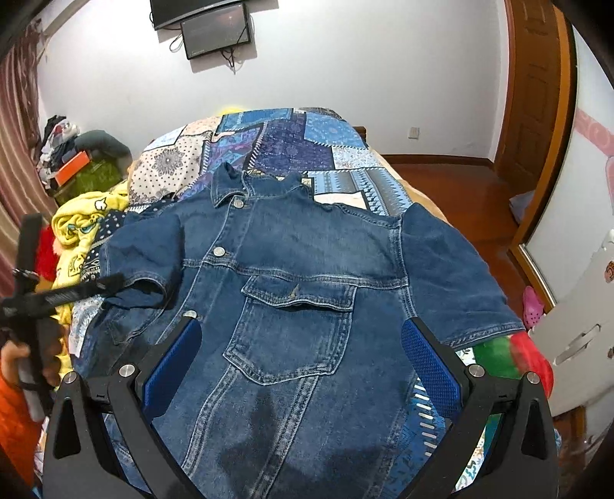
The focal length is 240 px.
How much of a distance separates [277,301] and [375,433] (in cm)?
17.4

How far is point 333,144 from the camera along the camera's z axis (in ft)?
2.09

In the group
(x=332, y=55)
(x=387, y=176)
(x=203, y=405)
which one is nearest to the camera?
(x=203, y=405)

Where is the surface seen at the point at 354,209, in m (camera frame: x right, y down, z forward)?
(0.091, -0.072, 0.374)

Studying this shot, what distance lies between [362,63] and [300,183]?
1309mm

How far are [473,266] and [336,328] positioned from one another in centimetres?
22.0

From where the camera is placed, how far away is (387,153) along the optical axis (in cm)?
156.4

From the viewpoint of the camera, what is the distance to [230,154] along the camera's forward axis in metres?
0.58

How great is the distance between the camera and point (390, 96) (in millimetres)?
1231

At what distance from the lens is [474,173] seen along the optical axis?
1464 mm

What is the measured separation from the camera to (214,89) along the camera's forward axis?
45.12 inches

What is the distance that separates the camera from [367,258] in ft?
0.96

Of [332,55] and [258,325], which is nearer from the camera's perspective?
[258,325]

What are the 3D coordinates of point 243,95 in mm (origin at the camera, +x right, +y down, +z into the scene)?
(-343, -986, 1206)

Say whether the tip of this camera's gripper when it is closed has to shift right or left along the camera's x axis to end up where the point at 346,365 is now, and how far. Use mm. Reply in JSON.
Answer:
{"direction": "right", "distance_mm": 40}

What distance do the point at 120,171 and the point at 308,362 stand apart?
2.02 metres

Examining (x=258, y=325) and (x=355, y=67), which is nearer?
(x=258, y=325)

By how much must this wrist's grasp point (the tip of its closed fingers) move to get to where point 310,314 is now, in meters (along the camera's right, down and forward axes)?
(0.011, 0.028, 0.120)

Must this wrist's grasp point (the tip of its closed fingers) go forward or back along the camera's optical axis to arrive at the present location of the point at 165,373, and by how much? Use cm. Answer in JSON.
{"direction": "back", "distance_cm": 6.0}

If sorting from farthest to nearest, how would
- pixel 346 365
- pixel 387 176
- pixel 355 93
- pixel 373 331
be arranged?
pixel 355 93
pixel 387 176
pixel 373 331
pixel 346 365

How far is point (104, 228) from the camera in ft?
1.42

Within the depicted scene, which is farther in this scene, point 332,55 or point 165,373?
point 332,55

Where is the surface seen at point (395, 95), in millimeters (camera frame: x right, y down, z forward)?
(641, -1056, 1223)

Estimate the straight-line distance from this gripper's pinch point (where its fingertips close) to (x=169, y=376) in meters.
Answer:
0.08

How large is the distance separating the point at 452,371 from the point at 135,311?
0.36 meters

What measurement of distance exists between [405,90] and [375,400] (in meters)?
1.72

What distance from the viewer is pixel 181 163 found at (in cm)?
60.2
